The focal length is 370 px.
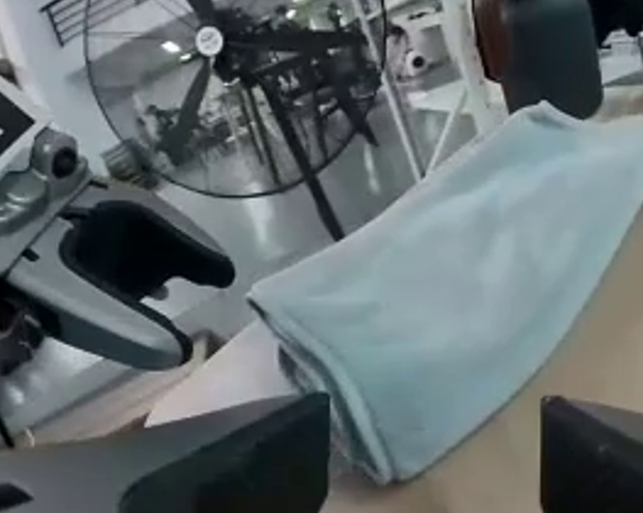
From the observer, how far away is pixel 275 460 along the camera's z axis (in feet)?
0.258

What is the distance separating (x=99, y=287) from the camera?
0.188 m

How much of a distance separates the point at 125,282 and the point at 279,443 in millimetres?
216

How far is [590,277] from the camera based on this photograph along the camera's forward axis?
7.19 inches

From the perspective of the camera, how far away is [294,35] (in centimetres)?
78.2

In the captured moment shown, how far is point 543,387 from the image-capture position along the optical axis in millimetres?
155

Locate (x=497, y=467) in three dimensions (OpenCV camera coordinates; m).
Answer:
(0.071, 0.095, 0.139)

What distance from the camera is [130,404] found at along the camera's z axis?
4.430 feet

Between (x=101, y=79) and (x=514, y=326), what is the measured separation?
232.48 inches

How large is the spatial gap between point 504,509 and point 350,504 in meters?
0.071

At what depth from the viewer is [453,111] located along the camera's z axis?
0.938m

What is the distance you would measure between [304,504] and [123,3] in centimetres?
664.3

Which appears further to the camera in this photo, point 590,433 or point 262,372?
point 262,372

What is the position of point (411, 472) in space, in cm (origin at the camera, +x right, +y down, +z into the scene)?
(3.6, 10.0, 15.5)

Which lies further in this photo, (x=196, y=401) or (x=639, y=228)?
(x=196, y=401)

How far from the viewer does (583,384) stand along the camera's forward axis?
0.143 meters

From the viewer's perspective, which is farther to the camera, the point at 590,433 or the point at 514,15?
the point at 514,15
